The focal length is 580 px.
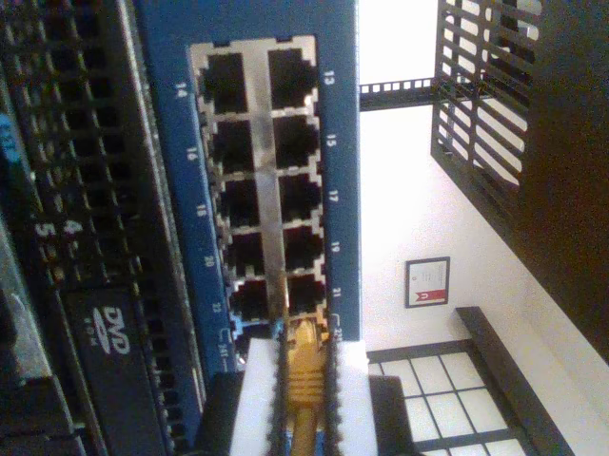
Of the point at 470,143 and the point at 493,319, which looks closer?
the point at 470,143

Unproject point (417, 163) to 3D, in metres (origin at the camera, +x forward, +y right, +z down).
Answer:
(4.837, 0.881, -0.519)

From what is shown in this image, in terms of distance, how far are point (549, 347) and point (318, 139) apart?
226.83 inches

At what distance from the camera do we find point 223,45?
0.12 metres

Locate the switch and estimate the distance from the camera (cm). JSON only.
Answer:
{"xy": [262, 181], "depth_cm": 13.5}

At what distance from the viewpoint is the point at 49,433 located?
14.6cm

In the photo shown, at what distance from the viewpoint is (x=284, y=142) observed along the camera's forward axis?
0.13 m

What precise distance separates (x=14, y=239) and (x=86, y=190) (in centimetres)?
1.8

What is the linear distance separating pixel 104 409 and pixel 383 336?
6196 mm

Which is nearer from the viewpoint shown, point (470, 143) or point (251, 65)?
point (251, 65)

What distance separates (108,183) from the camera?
0.390ft

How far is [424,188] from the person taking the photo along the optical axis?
506.3 centimetres

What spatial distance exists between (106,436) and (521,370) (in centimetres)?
551.2

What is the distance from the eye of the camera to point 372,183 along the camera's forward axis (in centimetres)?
491.1

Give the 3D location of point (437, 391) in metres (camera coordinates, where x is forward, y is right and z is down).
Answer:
(5.239, 1.129, 1.495)

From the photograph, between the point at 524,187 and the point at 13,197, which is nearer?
the point at 13,197

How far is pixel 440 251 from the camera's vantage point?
5.59m

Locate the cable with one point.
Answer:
(304,381)

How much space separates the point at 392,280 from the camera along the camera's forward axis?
5770mm
